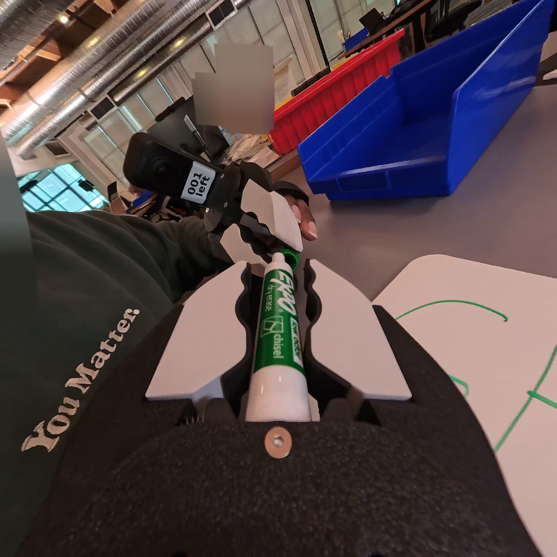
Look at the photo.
Prompt: How far apart are the spot at [505, 34] and the spot at [96, 287] in real space, point to point, in m? Leave out the unit.
Response: 0.623

Prompt: Of the spot at [505, 34] and the spot at [96, 287], which sits deeper in the scene?
Response: spot at [505, 34]

Prompt: Which is further into the scene, the spot at [407, 404] or the spot at [58, 69]?
Response: spot at [58, 69]

Prompt: Checking: how far is the spot at [229, 279] from my camera right now, in m? Leave out the unit.
Response: 0.109

Prompt: How far does the spot at [339, 298] lie from the point of view of this shot, in m? Leave out the unit.
Response: 0.097

Prompt: How far away from the viewer does the spot at [212, 234] sit, in m? Leave out the unit.
Response: 0.250

